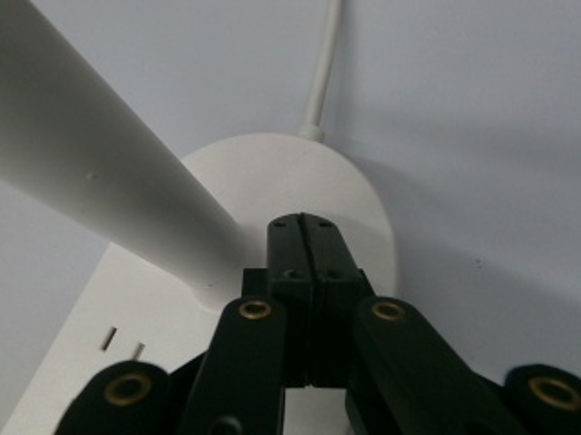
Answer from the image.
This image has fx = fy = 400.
Now find how far the point at (40,243) is from the point at (436,359). (Unit: centimetres) Tell me briefly.
Answer:
About 19.5 centimeters.
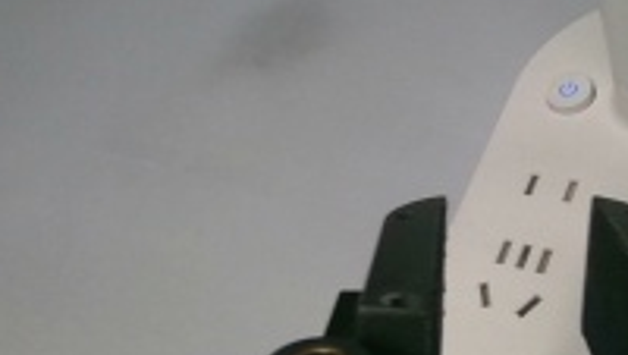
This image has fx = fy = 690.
Now find how far the point at (469,4) is from the point at (26,252). (Unit: centimetres) Tell me briefly.
Answer:
About 23.8 centimeters.
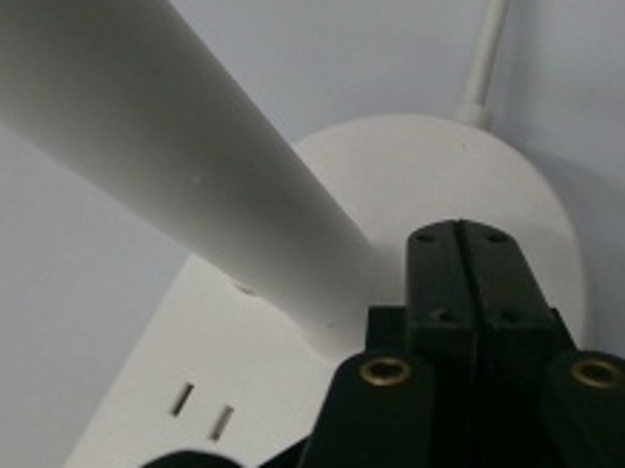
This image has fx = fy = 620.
Now find how far the point at (537,84) is from the point at (275,363). (Unit: centimetres) Tell me briefly.
Answer:
About 10.9 centimeters.
